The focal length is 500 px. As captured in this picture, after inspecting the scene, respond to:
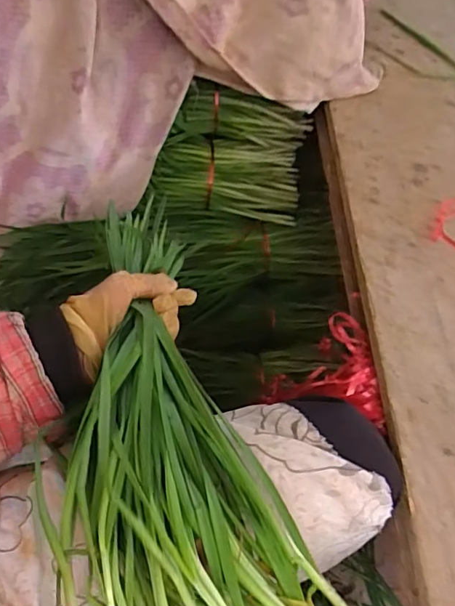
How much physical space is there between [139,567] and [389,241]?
37.1 centimetres

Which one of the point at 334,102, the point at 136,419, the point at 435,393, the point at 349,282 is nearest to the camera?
the point at 136,419

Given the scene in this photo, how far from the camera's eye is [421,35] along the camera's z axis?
2.378 ft

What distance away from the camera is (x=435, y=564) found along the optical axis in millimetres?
329

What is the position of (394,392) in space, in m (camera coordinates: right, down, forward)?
(0.126, 0.074, 0.407)

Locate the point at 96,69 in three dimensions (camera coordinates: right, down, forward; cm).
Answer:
(-14.5, -24.0, 56.5)

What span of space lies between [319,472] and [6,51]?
50.4 cm

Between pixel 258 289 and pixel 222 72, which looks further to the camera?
pixel 258 289

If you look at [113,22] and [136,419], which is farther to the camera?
[113,22]

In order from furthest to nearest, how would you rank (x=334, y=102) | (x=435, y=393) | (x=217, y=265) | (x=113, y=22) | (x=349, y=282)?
(x=217, y=265) → (x=334, y=102) → (x=113, y=22) → (x=349, y=282) → (x=435, y=393)

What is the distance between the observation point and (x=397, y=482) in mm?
361

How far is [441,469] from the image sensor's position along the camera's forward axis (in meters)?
0.371

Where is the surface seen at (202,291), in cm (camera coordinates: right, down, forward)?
(-3.9, -0.9, 69.0)

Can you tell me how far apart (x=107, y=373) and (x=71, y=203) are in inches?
13.82

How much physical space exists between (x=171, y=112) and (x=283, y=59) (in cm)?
12.5

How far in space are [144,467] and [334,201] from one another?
38.2 centimetres

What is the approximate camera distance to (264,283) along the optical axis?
0.719 metres

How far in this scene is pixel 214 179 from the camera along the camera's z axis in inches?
26.72

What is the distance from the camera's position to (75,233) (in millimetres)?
638

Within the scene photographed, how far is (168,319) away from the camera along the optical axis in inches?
15.38

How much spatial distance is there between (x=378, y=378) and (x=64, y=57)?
442 millimetres

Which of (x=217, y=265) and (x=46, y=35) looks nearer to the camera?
(x=46, y=35)

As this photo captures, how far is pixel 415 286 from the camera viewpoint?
18.86 inches
